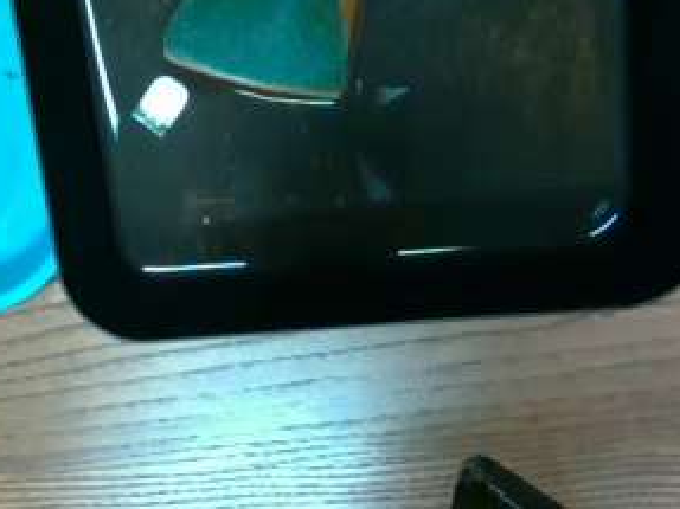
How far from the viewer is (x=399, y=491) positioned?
0.29 m

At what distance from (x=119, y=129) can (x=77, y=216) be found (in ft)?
0.11

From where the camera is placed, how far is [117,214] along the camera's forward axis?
0.26 metres

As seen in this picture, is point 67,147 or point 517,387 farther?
point 517,387

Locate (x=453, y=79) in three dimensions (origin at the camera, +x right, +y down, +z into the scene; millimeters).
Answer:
(35, -56, 253)

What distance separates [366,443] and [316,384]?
0.03 meters

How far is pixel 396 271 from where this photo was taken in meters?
0.27

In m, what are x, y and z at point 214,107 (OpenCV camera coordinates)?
(-0.042, -0.049, 0.253)

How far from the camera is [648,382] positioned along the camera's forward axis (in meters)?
0.28

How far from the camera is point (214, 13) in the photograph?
21.9cm

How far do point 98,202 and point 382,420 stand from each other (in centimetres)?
12.8

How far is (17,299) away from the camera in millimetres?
253

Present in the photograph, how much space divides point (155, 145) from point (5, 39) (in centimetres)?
6.3

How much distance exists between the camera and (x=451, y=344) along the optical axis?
0.917ft

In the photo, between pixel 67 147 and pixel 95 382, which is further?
pixel 95 382

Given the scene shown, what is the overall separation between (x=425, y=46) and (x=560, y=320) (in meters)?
0.10

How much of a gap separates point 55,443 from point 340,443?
109 mm

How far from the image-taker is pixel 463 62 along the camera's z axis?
252mm

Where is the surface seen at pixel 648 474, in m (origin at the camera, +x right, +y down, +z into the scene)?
(0.104, 0.076, 0.294)

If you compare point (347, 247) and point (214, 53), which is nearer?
point (214, 53)

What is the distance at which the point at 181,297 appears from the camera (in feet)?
0.85
